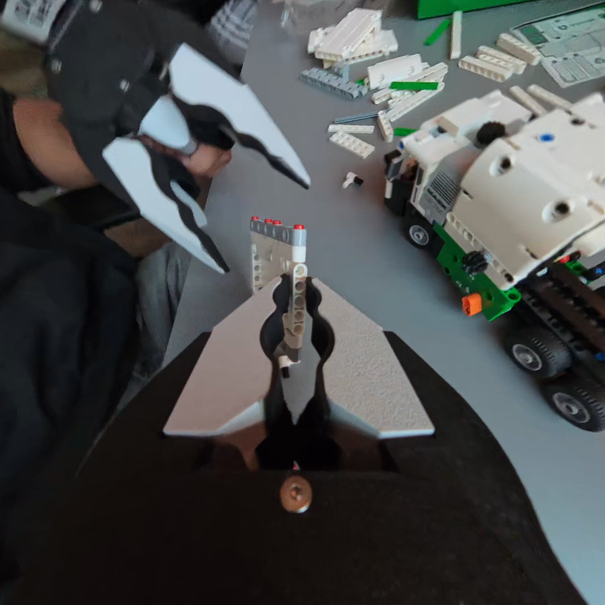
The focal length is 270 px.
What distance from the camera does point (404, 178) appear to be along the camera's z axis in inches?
8.03

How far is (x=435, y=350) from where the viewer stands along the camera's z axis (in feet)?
0.628

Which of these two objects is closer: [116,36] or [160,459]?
[160,459]

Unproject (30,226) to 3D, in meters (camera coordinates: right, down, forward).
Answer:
(-0.304, -0.084, 0.301)

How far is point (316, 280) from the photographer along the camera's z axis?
12.8 centimetres

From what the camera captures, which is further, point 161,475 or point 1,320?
point 1,320

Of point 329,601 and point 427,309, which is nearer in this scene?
point 329,601

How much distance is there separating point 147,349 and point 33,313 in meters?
0.119

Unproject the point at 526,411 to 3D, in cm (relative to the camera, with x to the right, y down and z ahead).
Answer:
(14.0, 6.9, 16.8)

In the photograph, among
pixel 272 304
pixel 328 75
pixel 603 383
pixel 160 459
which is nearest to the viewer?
pixel 160 459

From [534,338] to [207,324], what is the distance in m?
0.228

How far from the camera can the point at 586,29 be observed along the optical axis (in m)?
0.293

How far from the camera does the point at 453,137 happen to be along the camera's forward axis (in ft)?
0.552

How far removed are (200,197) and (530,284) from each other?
0.299m

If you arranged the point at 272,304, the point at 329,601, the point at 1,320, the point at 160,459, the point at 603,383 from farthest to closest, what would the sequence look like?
the point at 1,320, the point at 603,383, the point at 272,304, the point at 160,459, the point at 329,601

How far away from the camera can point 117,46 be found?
155 mm

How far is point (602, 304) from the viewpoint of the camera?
15.5 centimetres

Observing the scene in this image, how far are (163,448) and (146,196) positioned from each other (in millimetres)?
163

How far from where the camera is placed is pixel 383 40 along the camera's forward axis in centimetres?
33.8

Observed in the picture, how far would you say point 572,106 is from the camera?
0.132 meters

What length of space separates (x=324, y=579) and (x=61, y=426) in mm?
360

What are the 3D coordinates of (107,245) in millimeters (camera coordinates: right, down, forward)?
(-265, -76, 366)

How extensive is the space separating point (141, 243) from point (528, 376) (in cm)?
143.5
